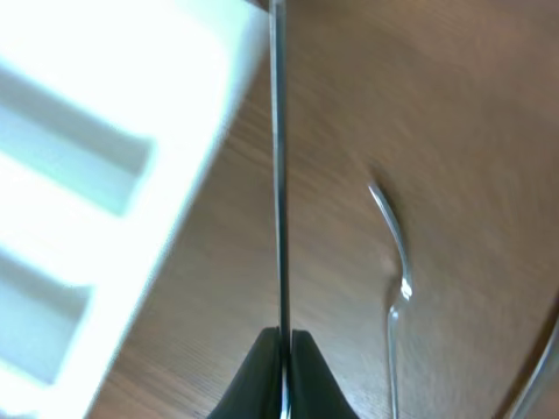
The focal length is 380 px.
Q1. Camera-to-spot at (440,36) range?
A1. Maybe 20.2 centimetres.

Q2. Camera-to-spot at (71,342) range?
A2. Maybe 24.3 centimetres.

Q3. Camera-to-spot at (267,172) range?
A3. Maybe 22.0 centimetres.

